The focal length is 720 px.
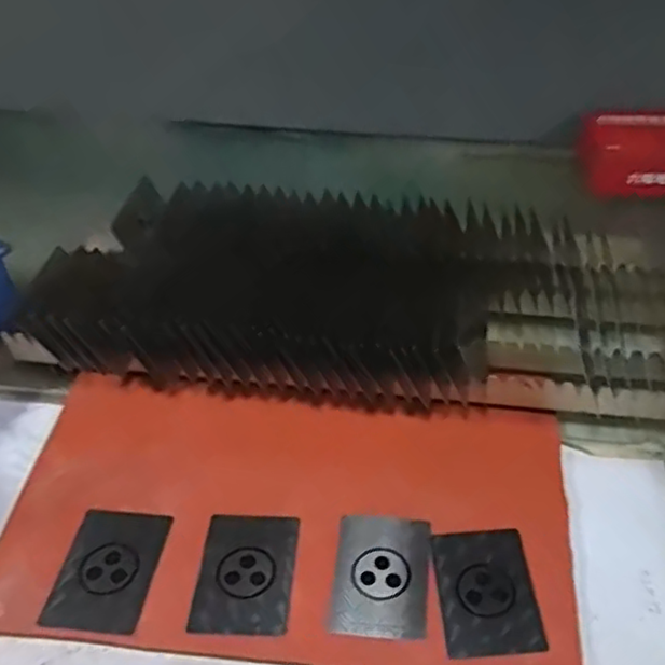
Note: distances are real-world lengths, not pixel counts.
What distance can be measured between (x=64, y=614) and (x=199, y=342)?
21.5cm

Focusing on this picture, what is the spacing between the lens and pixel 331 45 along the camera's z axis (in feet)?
3.675

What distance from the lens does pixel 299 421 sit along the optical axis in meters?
0.560

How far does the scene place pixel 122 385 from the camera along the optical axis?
59.9 centimetres

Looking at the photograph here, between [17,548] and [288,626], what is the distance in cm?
19.8

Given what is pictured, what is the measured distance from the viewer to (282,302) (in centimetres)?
57.2

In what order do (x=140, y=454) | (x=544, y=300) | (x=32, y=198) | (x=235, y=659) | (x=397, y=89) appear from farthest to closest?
1. (x=397, y=89)
2. (x=32, y=198)
3. (x=544, y=300)
4. (x=140, y=454)
5. (x=235, y=659)

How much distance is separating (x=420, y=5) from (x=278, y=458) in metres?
0.836

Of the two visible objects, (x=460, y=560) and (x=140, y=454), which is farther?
(x=140, y=454)

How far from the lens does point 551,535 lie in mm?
477

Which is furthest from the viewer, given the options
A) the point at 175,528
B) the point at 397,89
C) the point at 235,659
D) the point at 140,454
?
the point at 397,89

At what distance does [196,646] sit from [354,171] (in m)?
0.665

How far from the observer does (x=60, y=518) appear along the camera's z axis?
50.1cm

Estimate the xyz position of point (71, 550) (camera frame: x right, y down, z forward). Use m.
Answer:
(-0.174, 0.147, 0.476)

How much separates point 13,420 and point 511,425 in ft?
1.297

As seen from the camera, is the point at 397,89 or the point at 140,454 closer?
the point at 140,454

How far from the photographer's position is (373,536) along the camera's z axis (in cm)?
47.2

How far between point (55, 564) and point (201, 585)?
3.93 inches

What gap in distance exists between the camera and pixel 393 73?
3.839 feet

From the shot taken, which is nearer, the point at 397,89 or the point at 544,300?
the point at 544,300

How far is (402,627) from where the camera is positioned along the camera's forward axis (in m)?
0.425

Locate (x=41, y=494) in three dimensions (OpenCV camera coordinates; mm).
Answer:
(-211, 119, 523)

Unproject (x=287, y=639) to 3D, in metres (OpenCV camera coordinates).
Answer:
(-0.028, 0.189, 0.424)
